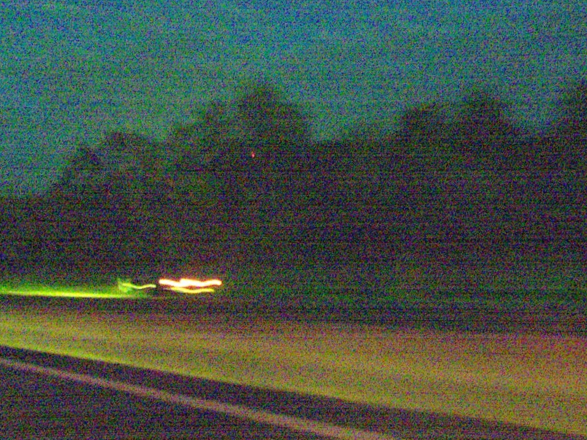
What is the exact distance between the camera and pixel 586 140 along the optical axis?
1463 inches

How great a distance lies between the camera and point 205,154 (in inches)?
2045

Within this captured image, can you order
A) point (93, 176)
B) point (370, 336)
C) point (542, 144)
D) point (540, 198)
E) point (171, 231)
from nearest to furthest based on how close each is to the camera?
point (370, 336) < point (540, 198) < point (542, 144) < point (171, 231) < point (93, 176)

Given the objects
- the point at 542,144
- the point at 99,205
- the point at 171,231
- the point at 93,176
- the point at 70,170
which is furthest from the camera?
the point at 70,170

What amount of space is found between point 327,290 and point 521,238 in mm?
11505

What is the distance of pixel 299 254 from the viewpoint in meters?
42.1

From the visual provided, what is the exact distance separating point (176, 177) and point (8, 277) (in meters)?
26.7

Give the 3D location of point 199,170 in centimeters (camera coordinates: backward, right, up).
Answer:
(-5323, -803, 406)

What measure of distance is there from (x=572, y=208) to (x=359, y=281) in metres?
12.1

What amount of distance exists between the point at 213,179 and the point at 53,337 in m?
47.0

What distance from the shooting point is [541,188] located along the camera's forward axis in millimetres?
35606

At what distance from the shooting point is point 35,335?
12.4m

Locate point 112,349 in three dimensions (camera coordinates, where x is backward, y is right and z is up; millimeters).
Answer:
(-10361, -3057, -2132)

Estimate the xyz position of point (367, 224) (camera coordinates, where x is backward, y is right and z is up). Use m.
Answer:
(-36.79, 4.49, -0.29)

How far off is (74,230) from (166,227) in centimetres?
1826

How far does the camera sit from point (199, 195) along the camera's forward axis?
46.9m

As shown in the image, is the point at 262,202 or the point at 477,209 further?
the point at 262,202

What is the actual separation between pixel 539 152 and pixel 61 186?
59.1 meters

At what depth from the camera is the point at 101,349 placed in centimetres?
1056

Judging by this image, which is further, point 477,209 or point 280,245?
point 280,245

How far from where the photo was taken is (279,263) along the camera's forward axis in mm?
40682

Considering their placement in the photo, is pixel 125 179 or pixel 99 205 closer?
pixel 99 205

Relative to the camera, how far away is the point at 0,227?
70613mm
